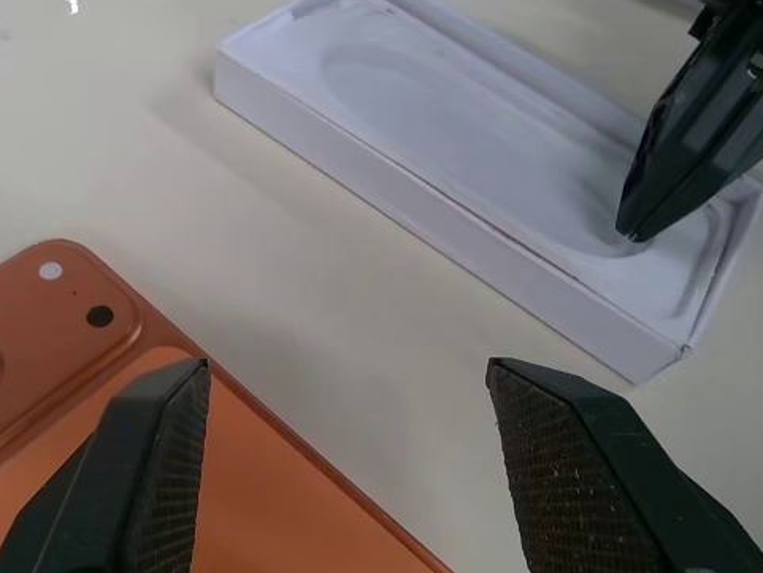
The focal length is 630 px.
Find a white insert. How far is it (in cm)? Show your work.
Position in the image: (498, 116)
Edges: (281, 19), (711, 279)
Apparent span = √((711 - 281)² + (279 - 19)²) = 502 px
Actual span ≈ 17.6 cm
Depth = focal length × actual span / apparent span = 630 × 17.6 / 502 = 22.1 cm
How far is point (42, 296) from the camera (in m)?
0.166
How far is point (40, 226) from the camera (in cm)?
19.3
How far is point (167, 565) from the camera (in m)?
0.072
